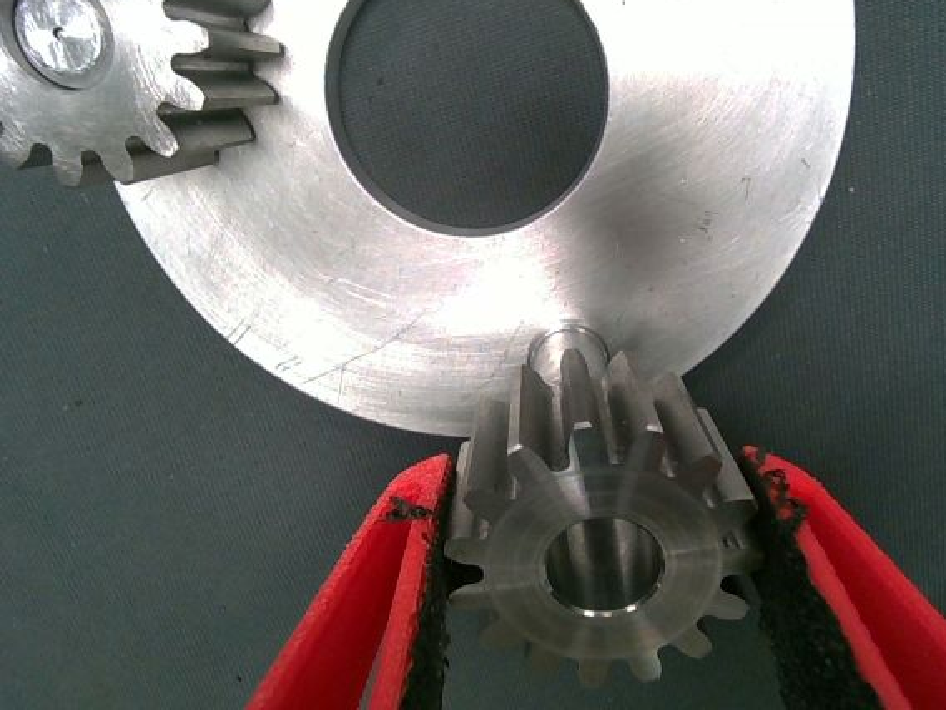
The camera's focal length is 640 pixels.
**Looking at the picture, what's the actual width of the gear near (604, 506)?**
3.9 cm

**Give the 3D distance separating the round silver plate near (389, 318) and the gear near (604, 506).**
6.7 cm

